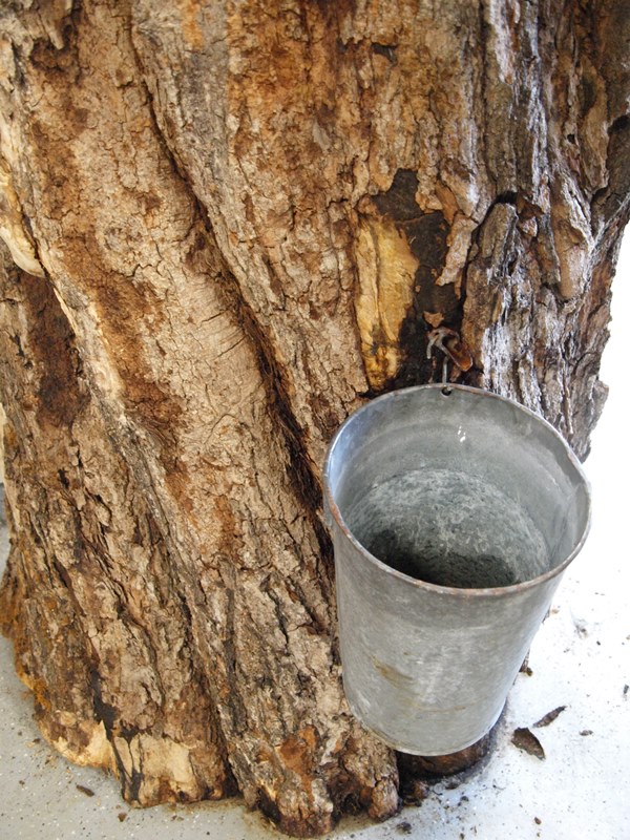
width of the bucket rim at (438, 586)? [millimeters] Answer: 226 mm
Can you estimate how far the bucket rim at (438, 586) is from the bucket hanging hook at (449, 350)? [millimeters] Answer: 293 mm
